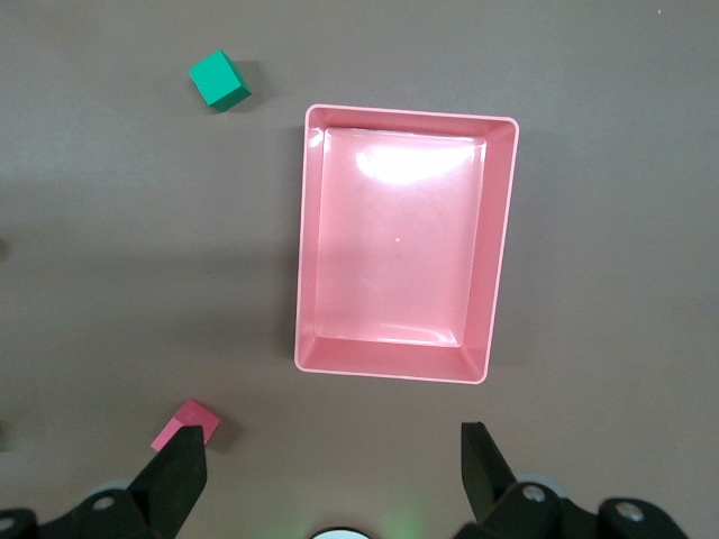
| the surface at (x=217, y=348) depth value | 65.4 cm |
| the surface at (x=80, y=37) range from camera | 57.3 cm |
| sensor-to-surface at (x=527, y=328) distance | 63.2 cm |
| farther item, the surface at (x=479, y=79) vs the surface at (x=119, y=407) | The surface at (x=119, y=407) |
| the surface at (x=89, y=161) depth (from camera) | 60.5 cm |
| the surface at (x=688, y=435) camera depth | 65.7 cm |
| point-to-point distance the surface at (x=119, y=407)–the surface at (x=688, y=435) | 88.0 cm |
